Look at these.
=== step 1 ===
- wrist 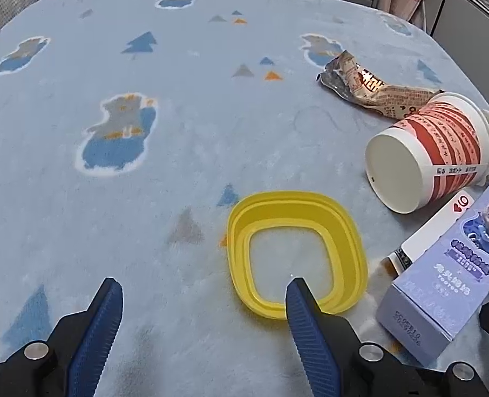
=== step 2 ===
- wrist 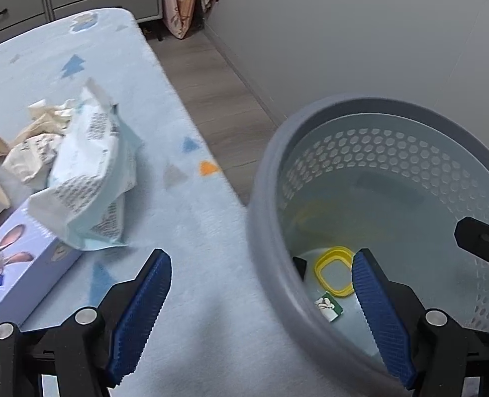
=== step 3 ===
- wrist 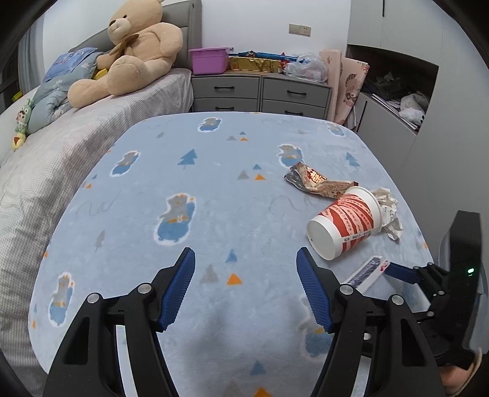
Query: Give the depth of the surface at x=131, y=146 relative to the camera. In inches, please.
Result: 14.7 in.
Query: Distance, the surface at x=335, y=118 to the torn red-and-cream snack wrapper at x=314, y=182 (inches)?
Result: 48.1 in.
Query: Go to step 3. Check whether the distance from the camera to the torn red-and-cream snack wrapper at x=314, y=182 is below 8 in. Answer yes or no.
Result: No.
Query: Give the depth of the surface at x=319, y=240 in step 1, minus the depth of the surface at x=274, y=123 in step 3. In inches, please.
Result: -10.4 in.
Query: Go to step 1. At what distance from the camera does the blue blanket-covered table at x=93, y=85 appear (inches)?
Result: 10.2 in.
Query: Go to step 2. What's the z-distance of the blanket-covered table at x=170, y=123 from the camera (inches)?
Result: 10.0 in.
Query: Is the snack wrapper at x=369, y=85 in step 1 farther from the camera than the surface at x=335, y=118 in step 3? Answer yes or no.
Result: No.
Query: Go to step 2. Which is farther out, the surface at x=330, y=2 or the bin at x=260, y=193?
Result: The surface at x=330, y=2.
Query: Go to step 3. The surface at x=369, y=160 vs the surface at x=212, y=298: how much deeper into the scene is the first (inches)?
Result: 7.6 in.
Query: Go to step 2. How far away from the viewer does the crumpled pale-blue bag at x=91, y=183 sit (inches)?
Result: 6.1 in.
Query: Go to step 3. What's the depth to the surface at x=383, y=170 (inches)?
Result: 13.9 in.
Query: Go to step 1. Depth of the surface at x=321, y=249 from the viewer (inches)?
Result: 7.3 in.
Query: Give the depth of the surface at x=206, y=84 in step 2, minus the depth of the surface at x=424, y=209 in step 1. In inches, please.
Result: 32.4 in.
